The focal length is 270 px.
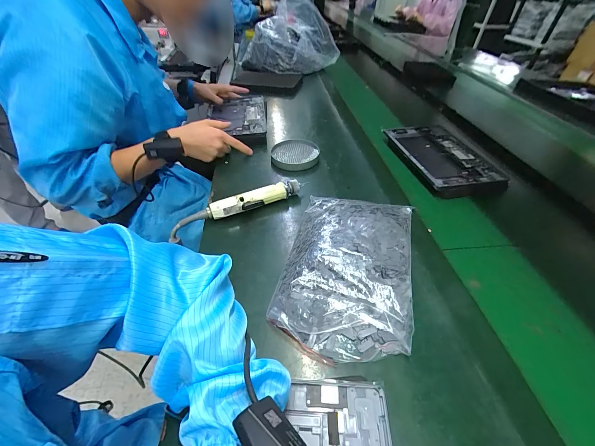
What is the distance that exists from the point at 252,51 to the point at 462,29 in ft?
3.566

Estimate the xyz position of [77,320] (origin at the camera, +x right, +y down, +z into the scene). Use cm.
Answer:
(-16.1, 7.2, 19.5)

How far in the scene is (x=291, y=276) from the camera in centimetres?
37.5

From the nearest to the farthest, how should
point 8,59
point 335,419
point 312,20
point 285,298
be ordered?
1. point 335,419
2. point 285,298
3. point 8,59
4. point 312,20

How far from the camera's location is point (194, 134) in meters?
0.566

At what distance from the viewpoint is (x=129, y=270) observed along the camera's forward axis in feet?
0.748

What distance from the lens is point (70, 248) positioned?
0.200m

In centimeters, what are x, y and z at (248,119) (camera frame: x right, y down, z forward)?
(-14.2, -29.9, 76.7)

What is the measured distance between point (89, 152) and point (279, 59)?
0.839m

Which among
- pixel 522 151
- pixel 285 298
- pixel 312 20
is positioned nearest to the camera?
pixel 285 298

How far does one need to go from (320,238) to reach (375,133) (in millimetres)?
577

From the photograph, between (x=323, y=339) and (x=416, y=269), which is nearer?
(x=323, y=339)

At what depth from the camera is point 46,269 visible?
0.180 metres

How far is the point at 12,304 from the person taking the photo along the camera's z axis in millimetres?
166

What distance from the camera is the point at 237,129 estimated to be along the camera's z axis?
695 millimetres

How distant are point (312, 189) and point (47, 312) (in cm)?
44.3

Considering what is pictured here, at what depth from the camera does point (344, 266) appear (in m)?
0.379

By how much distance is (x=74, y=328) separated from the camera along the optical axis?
0.642 feet

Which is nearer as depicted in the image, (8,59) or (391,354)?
(391,354)

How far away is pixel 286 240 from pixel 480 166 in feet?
1.592

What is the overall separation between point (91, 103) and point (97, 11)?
154 mm

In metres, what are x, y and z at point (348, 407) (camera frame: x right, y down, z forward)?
(0.050, 0.180, 0.261)

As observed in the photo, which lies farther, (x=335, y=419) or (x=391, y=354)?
(x=391, y=354)
